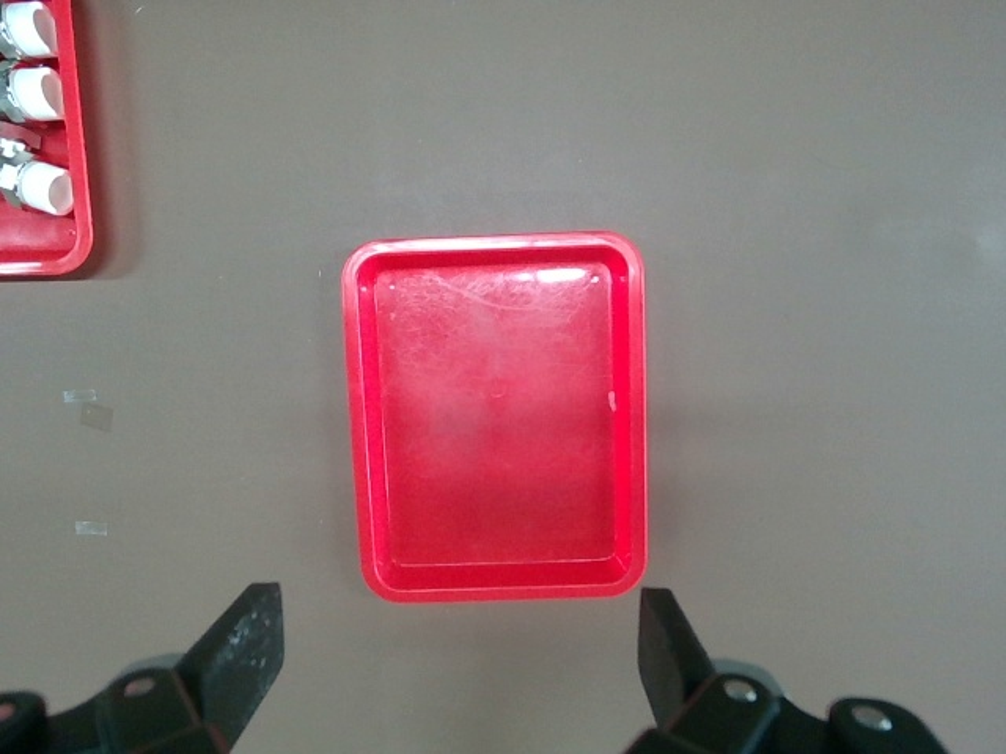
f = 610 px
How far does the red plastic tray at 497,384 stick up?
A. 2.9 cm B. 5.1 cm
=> A. 2.9 cm
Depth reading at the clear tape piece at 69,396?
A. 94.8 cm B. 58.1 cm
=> B. 58.1 cm
